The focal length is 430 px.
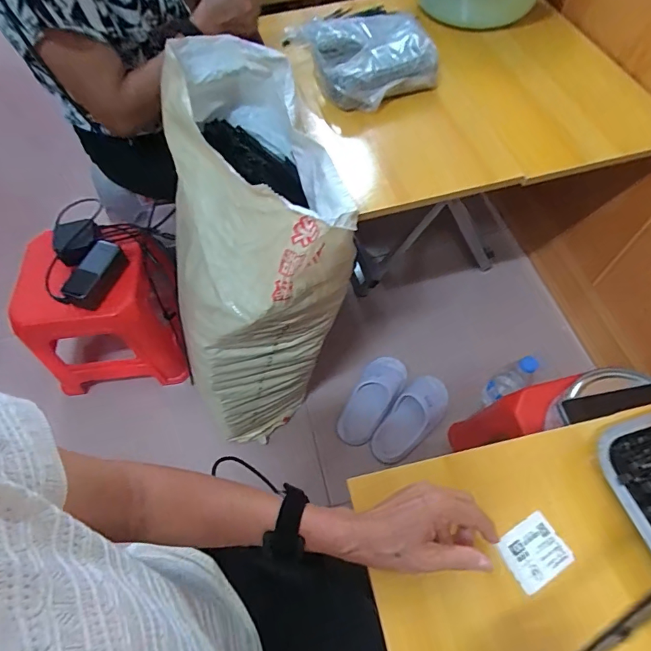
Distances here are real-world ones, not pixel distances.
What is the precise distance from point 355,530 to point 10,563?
24.5cm

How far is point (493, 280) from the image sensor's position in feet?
3.902

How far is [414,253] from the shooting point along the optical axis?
121.4cm

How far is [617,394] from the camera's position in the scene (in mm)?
637

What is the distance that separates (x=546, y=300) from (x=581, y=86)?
0.504 m

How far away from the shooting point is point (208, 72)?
2.230 feet

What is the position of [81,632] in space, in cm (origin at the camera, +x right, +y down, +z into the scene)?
(-12.5, 15.8, 22.2)

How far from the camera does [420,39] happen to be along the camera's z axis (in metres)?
0.779

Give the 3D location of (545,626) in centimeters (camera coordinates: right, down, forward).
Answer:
(19.1, 26.2, 37.7)

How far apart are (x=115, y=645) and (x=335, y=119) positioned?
805 millimetres

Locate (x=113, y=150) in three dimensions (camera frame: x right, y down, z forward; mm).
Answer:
(-392, -323, 802)

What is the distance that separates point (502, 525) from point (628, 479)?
4.79 inches

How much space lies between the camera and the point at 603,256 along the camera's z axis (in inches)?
37.91

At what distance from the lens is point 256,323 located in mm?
589

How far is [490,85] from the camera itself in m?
0.919

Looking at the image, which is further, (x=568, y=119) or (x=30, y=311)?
(x=568, y=119)

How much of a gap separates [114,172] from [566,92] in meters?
0.909

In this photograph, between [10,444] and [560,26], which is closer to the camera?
[10,444]

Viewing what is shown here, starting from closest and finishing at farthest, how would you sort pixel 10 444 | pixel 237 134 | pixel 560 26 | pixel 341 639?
1. pixel 10 444
2. pixel 341 639
3. pixel 237 134
4. pixel 560 26

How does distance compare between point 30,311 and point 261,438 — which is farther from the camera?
point 261,438

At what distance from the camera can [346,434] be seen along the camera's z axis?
37.21 inches

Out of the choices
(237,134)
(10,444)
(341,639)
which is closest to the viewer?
(10,444)

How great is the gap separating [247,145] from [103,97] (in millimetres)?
230
